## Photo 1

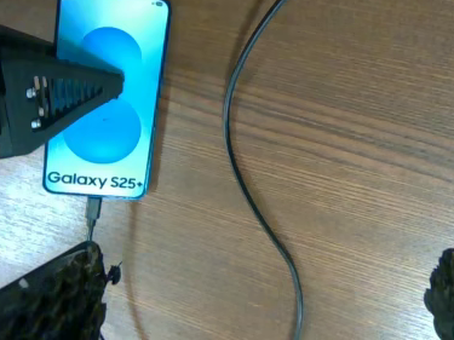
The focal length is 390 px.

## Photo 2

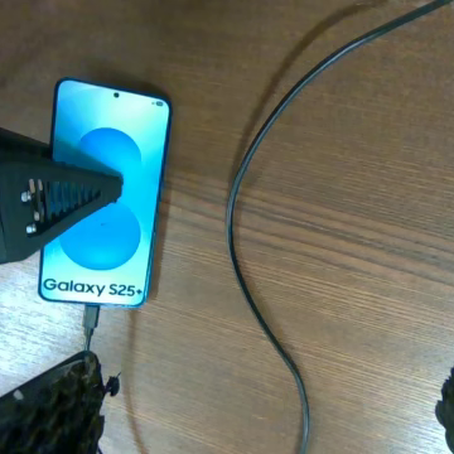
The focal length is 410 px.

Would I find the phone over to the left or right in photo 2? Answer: left
